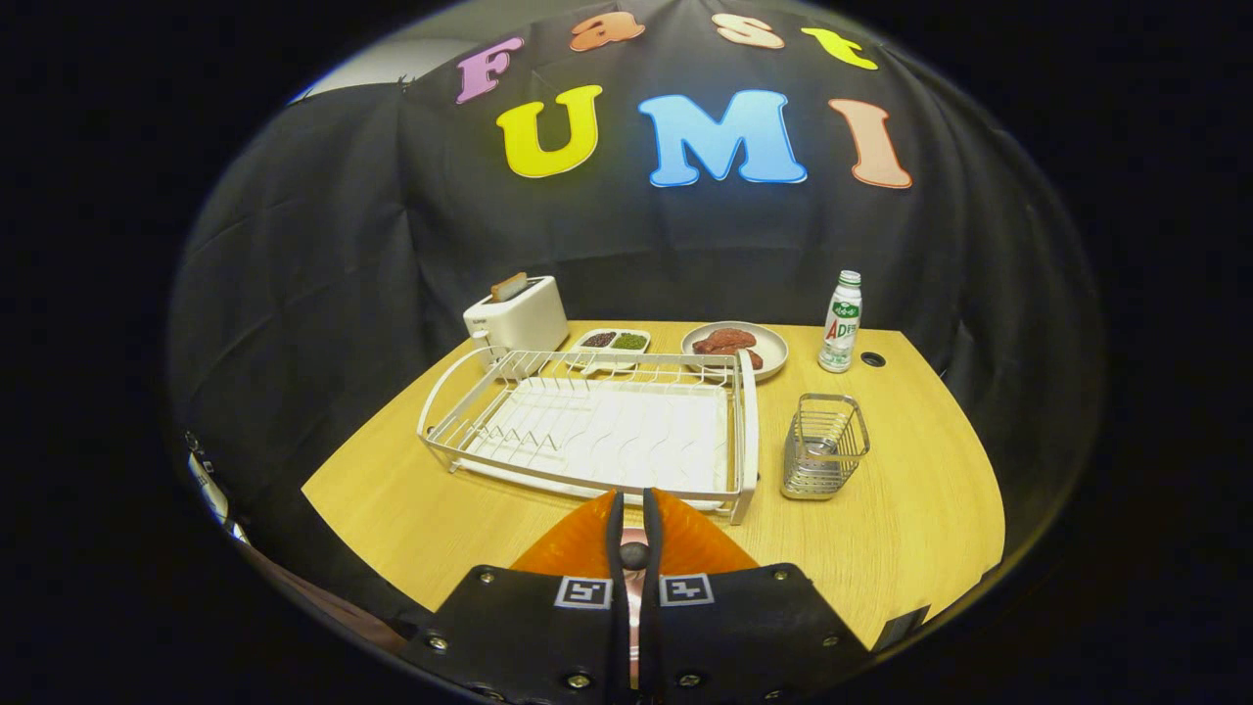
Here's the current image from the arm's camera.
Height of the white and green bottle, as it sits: 188 millimeters
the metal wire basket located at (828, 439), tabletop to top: 82 millimeters
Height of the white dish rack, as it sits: 87 millimeters
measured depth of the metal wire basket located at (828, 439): 328 millimeters
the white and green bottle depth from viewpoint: 427 millimeters
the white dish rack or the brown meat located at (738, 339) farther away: The brown meat
